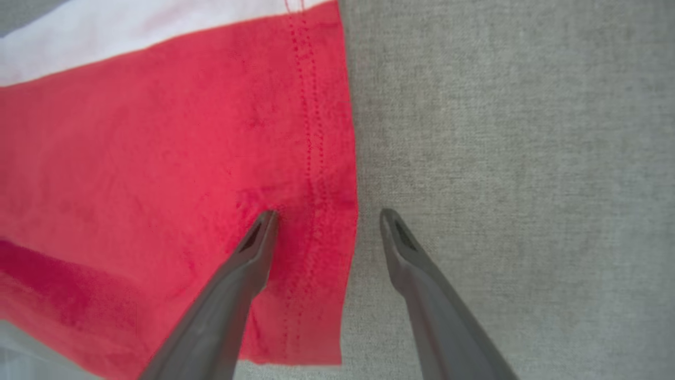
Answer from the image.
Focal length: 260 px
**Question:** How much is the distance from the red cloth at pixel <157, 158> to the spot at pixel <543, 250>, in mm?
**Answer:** approximately 156 millimetres

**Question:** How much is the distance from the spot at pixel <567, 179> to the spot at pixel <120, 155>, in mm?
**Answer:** approximately 176 millimetres

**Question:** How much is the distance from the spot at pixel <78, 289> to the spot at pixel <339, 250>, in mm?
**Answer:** approximately 121 millimetres

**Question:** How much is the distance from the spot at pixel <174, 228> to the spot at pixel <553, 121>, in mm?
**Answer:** approximately 151 millimetres

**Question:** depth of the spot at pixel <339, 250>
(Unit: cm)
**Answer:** approximately 10.4 centimetres

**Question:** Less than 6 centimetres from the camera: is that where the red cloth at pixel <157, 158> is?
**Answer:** no

